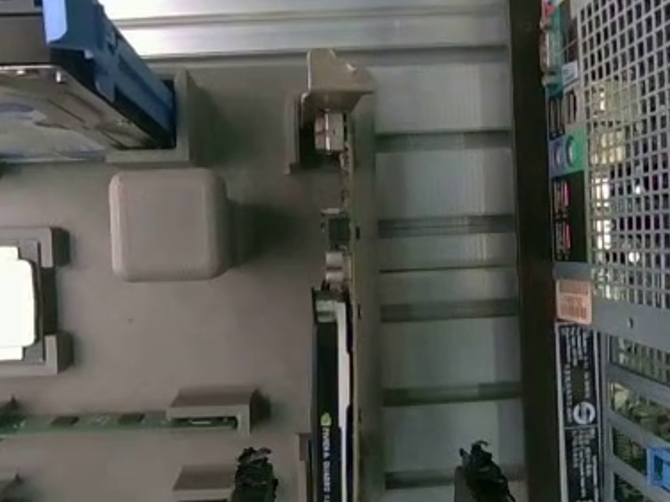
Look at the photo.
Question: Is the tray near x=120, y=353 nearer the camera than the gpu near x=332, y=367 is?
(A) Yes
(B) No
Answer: (B)

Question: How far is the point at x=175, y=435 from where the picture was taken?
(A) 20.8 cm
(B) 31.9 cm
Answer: (B)

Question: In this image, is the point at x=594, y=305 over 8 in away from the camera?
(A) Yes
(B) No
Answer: (A)

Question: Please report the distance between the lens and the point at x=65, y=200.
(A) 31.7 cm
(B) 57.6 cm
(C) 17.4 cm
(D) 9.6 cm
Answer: (A)

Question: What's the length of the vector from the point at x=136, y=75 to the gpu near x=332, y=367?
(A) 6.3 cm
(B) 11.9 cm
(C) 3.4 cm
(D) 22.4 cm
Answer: (B)

